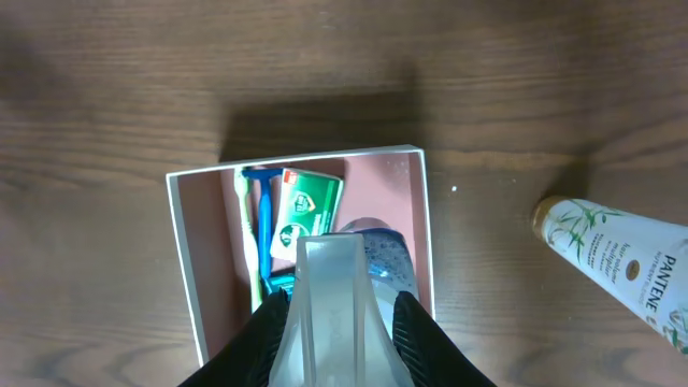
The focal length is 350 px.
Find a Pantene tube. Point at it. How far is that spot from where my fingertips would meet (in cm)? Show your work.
Where the fingertips would meet: at (339, 320), depth ≈ 9.5 cm
Pantene tube: at (617, 258), depth ≈ 21.7 cm
Forward = object depth - fingertip depth = 21.7 - 9.5 = 12.2 cm
Right of the fingertips ≈ 17.4 cm
Down from the fingertips ≈ 0.7 cm
Distance = √(forward² + right² + down²) = √(12.2² + 17.4² + 0.7²) = 21.3 cm
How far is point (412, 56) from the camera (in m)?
0.317
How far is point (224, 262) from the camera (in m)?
0.342
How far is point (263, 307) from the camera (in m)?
0.081
